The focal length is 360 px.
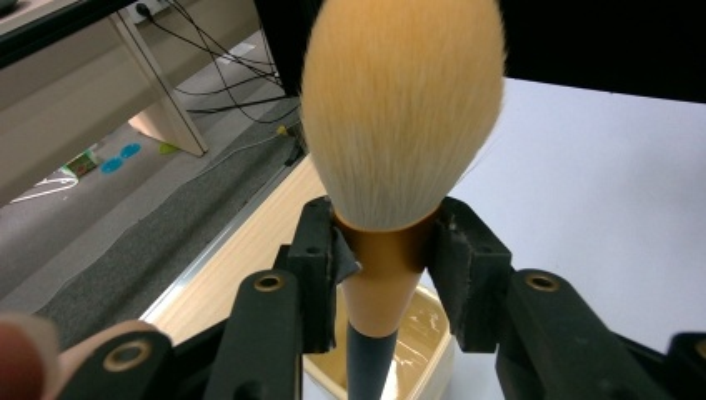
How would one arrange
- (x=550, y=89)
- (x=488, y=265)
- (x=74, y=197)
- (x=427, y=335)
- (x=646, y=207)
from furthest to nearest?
(x=74, y=197), (x=550, y=89), (x=646, y=207), (x=427, y=335), (x=488, y=265)

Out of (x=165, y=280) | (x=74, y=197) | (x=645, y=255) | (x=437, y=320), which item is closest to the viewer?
(x=437, y=320)

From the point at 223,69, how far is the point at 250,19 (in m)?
0.600

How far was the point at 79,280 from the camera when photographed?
4.120 ft

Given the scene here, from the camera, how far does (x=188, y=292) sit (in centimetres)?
40.8

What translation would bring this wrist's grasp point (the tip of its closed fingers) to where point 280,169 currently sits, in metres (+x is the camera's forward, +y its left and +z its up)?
(1.366, 0.301, 0.130)

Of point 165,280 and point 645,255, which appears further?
point 165,280

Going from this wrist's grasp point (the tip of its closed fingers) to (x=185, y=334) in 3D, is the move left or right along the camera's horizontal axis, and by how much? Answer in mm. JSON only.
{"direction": "left", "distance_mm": 183}

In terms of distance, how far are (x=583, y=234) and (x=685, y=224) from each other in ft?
0.296

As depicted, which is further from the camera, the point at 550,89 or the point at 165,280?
the point at 165,280

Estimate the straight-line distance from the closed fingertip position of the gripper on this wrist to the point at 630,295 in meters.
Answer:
0.306

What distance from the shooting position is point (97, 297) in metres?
1.198

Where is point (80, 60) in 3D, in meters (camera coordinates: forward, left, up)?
(1.129, 0.855, 0.437)

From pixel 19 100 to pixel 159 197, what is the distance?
54.8 centimetres

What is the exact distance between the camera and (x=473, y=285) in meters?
0.076

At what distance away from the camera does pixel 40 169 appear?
1143mm

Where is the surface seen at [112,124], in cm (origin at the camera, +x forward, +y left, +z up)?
(127.7, 85.3, 26.8)

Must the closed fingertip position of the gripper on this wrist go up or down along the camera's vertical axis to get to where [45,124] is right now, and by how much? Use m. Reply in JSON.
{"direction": "up", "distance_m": 0.240}

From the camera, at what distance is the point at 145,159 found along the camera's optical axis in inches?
65.83

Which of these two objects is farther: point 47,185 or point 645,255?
point 47,185

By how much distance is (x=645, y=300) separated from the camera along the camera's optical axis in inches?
11.77

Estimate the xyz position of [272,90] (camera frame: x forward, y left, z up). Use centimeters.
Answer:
(188.5, 41.4, 56.7)

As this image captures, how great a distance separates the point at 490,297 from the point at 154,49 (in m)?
1.542

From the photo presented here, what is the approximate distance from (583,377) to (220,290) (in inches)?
15.87

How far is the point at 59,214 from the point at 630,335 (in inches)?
75.20

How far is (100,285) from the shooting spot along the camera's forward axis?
1227mm

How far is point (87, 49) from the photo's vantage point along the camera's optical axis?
1131 mm
